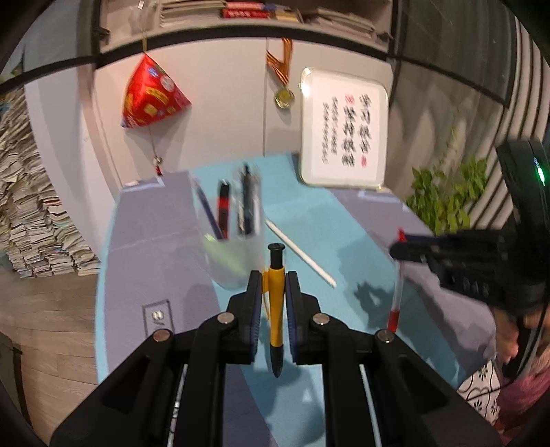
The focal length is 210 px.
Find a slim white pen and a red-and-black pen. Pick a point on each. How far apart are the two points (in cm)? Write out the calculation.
Slim white pen: at (270, 224), depth ≈ 33.1 cm
Red-and-black pen: at (224, 185), depth ≈ 22.0 cm
Gap across the image ≈ 6.2 cm
Depth gap = 33.1 - 22.0 = 11.1 cm
Straight-line distance = sqrt(gap across the image^2 + depth gap^2) = sqrt(6.2^2 + 11.1^2) = 12.7 cm
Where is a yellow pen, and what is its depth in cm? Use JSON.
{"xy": [275, 273], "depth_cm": 11.8}
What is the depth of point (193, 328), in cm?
20.9
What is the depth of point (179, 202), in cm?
36.4
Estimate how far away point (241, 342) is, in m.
0.066
